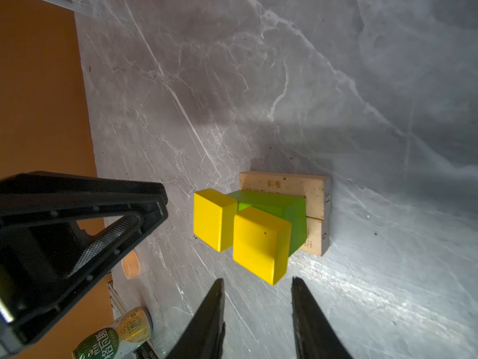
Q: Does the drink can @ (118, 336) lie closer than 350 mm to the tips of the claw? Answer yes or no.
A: no
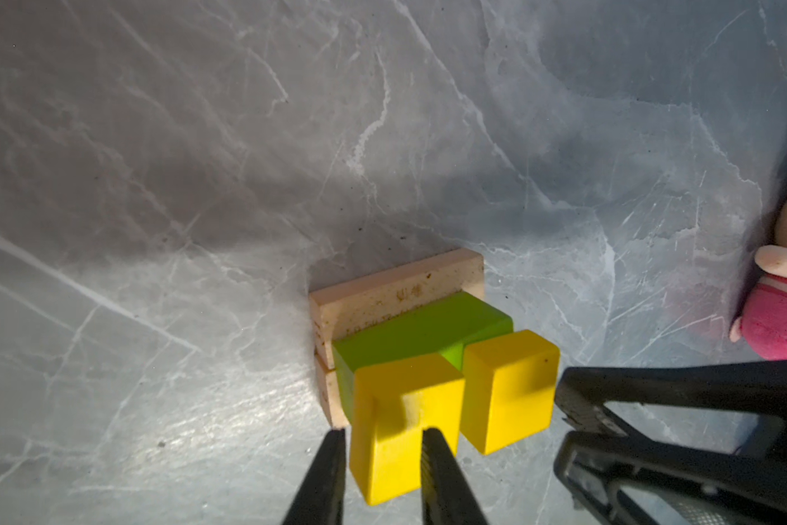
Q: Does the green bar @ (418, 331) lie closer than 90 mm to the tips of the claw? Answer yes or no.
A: yes
